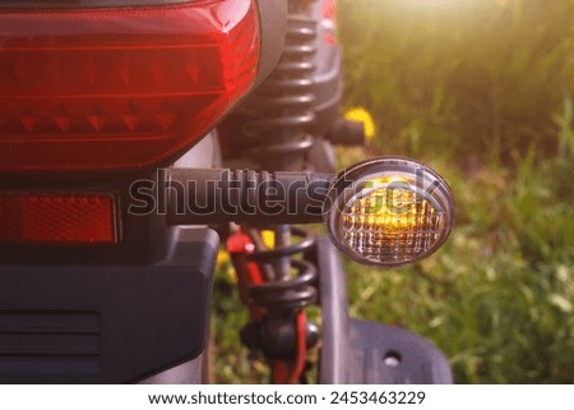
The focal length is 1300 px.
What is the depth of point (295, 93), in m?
0.964
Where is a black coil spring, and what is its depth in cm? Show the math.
Location: (286, 97)
Edges: (268, 162), (306, 15)
Apparent span = sqrt((306 - 268)**2 + (162 - 15)**2) = 152 px
Physical span ~ 11.3 cm
Depth = focal length * physical span / apparent span = 1300 * 11.3 / 152 = 96.6 cm
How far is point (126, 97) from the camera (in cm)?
70.5
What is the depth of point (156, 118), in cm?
71.7
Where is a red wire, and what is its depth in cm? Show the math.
Location: (300, 348)
Edges: (295, 383), (304, 312)
Apparent span = sqrt((304 - 295)**2 + (383 - 312)**2) = 72 px
Physical span ~ 5.3 cm
Depth = focal length * physical span / apparent span = 1300 * 5.3 / 72 = 95.7 cm
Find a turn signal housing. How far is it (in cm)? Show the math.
Location: (389, 212)
Edges: (325, 215), (453, 208)
Apparent span = sqrt((453 - 325)**2 + (215 - 208)**2) = 128 px
Physical span ~ 7.3 cm
Depth = focal length * physical span / apparent span = 1300 * 7.3 / 128 = 74.1 cm
